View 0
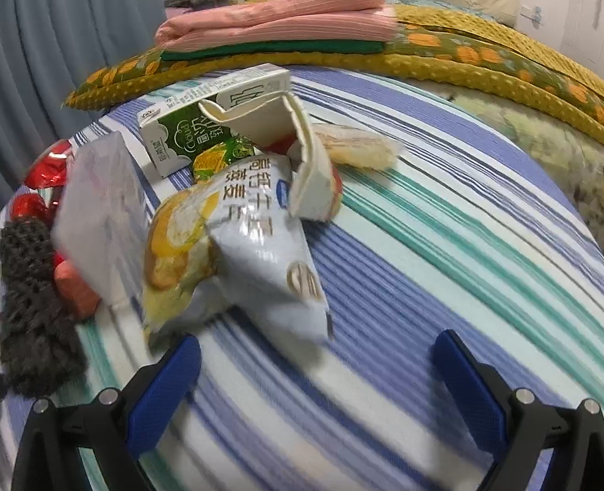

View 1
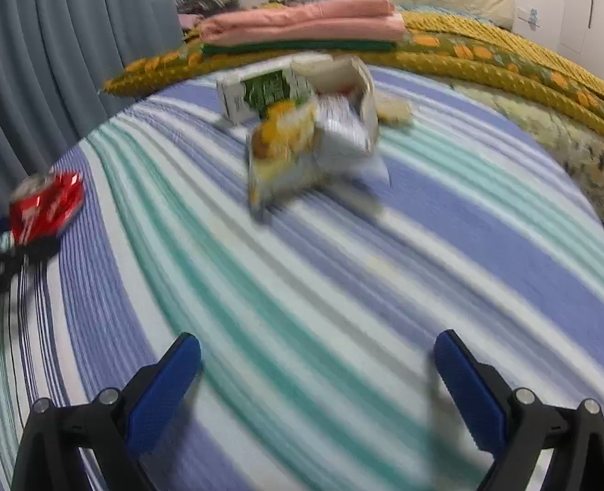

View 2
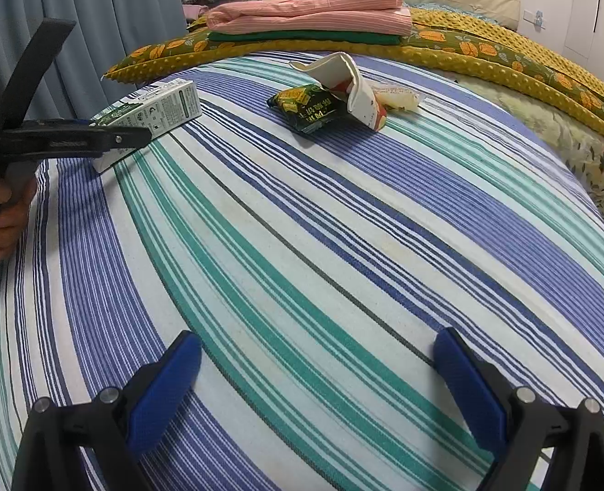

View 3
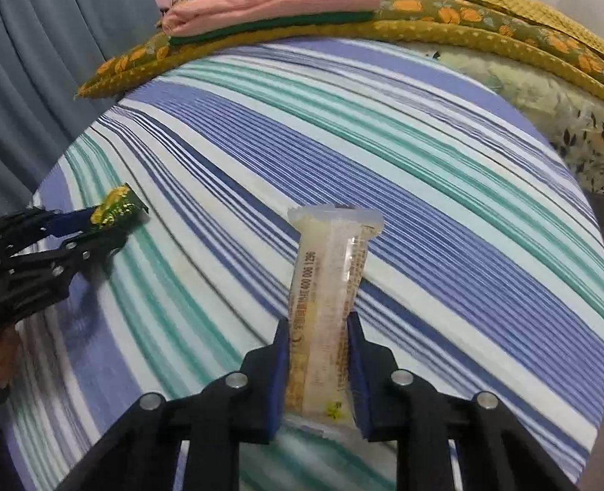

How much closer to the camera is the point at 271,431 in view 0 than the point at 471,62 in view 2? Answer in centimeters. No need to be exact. 26 cm.
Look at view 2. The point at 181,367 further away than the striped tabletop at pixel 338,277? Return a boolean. False
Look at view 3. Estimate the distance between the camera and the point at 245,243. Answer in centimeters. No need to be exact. 17 cm.
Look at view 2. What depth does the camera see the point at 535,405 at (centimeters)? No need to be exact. 5 cm.
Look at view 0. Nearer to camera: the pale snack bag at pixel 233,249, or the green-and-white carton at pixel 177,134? The pale snack bag.
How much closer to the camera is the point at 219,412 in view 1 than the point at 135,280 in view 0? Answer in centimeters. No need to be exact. 2 cm.
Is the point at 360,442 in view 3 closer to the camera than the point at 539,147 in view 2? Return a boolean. True
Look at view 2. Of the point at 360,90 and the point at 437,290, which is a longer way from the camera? The point at 360,90.
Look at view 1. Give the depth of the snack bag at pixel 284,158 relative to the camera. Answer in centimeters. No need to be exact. 16 cm.
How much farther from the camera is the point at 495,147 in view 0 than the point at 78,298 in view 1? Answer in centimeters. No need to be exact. 6 cm.
